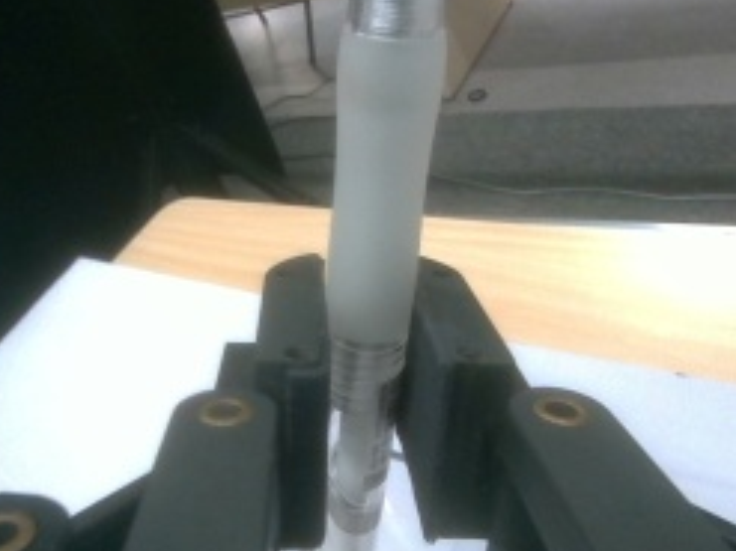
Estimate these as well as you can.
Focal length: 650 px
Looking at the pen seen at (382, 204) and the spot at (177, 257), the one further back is the spot at (177, 257).
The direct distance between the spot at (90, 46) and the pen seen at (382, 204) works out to 54 inches.
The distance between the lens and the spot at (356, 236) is 3 inches.
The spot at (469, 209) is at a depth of 59 inches.
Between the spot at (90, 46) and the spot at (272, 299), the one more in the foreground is the spot at (272, 299).
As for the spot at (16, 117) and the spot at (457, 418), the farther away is the spot at (16, 117).
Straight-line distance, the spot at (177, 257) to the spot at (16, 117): 34 inches.
